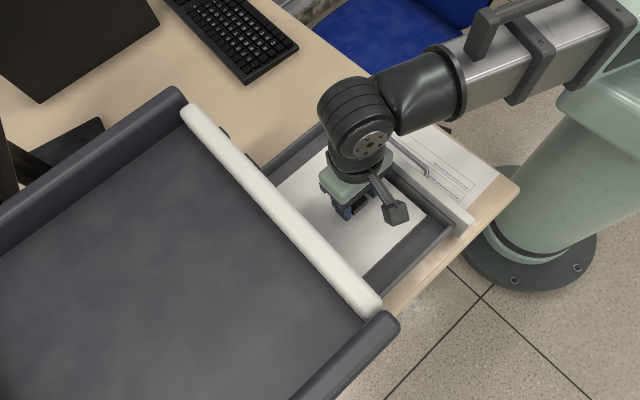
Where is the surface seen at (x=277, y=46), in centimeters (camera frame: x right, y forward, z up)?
(-9.1, 76.2, 32.9)

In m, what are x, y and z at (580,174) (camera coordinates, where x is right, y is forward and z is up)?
(0.566, 0.772, 0.055)

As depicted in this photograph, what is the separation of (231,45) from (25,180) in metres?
0.467

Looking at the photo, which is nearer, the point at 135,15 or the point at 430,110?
the point at 430,110

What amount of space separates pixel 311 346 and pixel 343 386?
5.7cm

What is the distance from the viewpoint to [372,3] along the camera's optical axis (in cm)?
115.6

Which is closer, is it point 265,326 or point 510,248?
point 265,326

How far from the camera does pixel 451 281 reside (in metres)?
1.272

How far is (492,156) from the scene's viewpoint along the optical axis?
144.7 cm

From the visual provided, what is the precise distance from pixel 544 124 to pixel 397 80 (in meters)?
1.430

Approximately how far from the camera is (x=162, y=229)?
39.8 cm

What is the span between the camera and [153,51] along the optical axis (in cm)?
82.9

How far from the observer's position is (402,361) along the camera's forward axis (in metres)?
1.187

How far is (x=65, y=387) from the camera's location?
34.2 centimetres

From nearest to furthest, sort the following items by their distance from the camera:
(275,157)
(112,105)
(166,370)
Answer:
(166,370), (275,157), (112,105)

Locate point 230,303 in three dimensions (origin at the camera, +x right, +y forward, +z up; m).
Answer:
(-0.090, 0.358, -0.104)

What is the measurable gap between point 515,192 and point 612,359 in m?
0.946

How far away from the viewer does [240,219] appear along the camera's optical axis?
0.393m

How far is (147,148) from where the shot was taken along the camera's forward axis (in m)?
0.444

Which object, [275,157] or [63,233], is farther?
[275,157]

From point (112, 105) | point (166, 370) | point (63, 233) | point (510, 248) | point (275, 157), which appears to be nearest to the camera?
point (166, 370)

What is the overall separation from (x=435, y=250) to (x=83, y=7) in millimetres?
837

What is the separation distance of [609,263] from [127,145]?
1.515 metres
